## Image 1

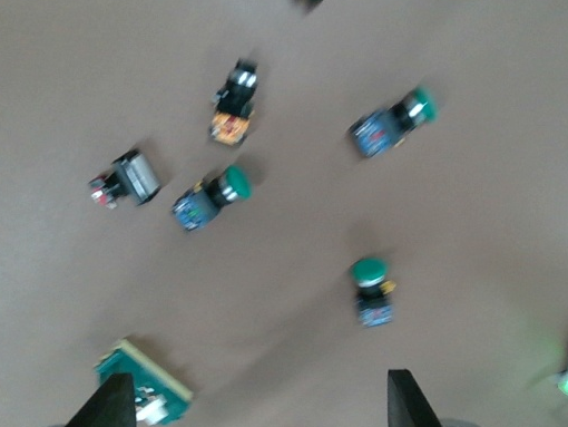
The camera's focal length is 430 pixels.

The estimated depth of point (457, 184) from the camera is 47 centimeters.
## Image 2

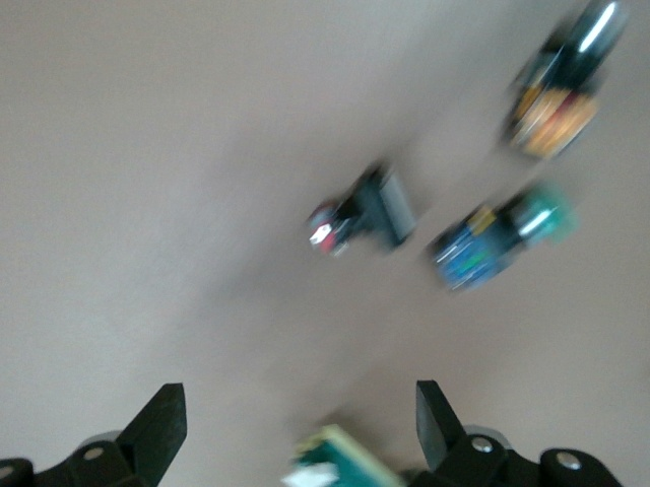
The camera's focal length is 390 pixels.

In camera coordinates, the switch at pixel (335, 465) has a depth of 34 centimeters.
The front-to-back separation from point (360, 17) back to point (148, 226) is 6 centimeters.
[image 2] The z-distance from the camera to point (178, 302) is 32 centimeters.
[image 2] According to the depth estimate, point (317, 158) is 27 centimeters from the camera.
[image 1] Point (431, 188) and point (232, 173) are 22 centimeters apart.
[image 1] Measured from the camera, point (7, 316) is 51 centimeters away.
